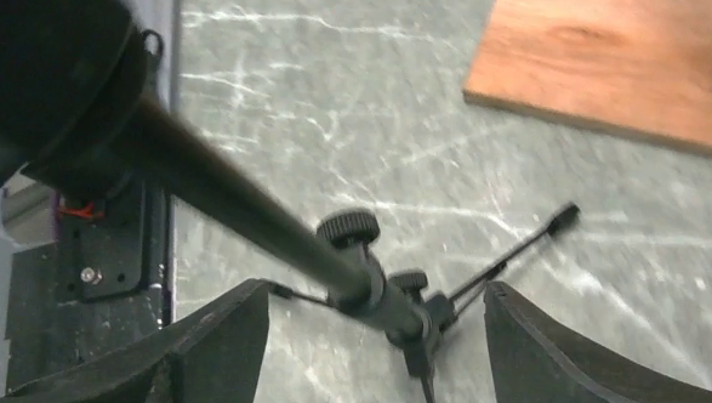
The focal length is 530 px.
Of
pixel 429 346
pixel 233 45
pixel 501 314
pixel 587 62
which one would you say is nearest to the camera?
pixel 501 314

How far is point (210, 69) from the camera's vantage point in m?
0.430

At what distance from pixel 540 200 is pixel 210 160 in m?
0.269

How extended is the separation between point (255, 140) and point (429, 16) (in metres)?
0.156

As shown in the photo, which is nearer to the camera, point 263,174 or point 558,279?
point 558,279

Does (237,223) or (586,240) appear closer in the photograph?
(237,223)

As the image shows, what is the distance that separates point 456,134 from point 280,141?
4.98 inches

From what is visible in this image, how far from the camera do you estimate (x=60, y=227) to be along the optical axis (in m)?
0.403

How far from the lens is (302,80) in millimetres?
400

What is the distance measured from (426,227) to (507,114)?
9.2 cm

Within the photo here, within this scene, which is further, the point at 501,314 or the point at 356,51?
the point at 356,51

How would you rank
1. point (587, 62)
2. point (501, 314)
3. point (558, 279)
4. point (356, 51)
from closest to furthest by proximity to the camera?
point (501, 314) → point (558, 279) → point (587, 62) → point (356, 51)

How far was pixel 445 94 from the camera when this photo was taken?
360 millimetres

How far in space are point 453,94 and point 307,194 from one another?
0.121 meters

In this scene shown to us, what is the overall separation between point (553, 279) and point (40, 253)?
0.367 meters

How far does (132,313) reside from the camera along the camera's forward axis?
0.367m

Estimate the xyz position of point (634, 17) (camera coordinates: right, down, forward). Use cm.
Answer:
(17.7, -11.7, 32.5)

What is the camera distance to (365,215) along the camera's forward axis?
0.599 feet

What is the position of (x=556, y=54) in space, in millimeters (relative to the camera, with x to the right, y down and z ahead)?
(129, -95, 333)

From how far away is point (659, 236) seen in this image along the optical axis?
28.8 cm

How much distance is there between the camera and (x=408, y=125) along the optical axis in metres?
0.360

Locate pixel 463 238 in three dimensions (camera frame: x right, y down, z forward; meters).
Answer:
(0.067, 0.023, 0.321)

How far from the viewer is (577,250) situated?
0.298 metres
